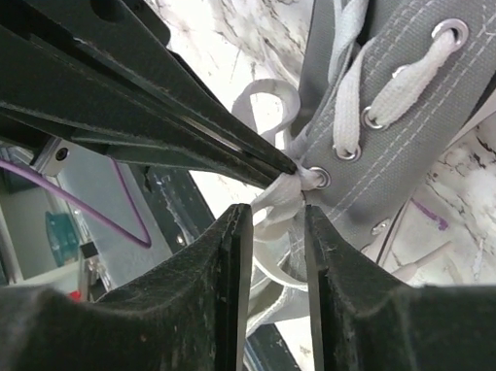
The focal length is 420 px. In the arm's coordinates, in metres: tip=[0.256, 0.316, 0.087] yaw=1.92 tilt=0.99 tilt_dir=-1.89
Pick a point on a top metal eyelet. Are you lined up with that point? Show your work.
Top metal eyelet: pixel (324, 177)
Spot straight below the gripper: (403, 165)
Gap right in the picture ~ 0.006 m, after correcting for the viewing angle (in raw pixels, the point is left of the landing spot)
Gap up in the picture ~ 0.011 m, after correcting for the viewing angle (in raw pixels, the point is below the landing spot)
Picture right, in the arm's axes = (cos(yaw), sin(yaw)) = (cos(1.92), sin(1.92)) = (-0.342, 0.940)
Picture up, in the arm's axes = (-sin(yaw), cos(yaw)) = (-0.940, -0.342)
Move = gap right * picture right + gap up * picture up = 0.006 * (-0.342, 0.940) + 0.011 * (-0.940, -0.342) = (-0.012, 0.002) m
New position = tip + move = (0.256, 0.316) + (-0.012, 0.002) = (0.244, 0.318) m
Distance to move = sqrt((-0.012)**2 + 0.002**2) = 0.012 m
Lined up (within 0.02 m)? 0.012 < 0.02, so yes
